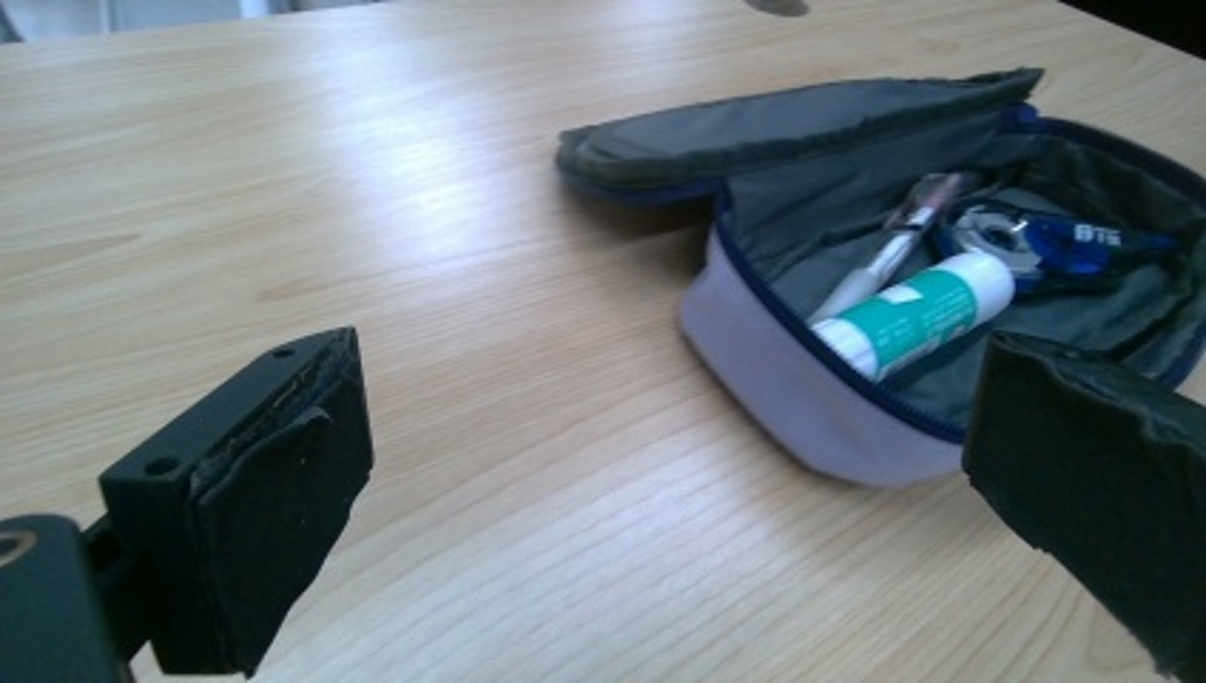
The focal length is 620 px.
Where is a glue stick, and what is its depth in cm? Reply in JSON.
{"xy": [928, 308], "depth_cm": 19.5}
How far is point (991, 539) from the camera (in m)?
0.183
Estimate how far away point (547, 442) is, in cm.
19.1
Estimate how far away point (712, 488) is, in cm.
18.6
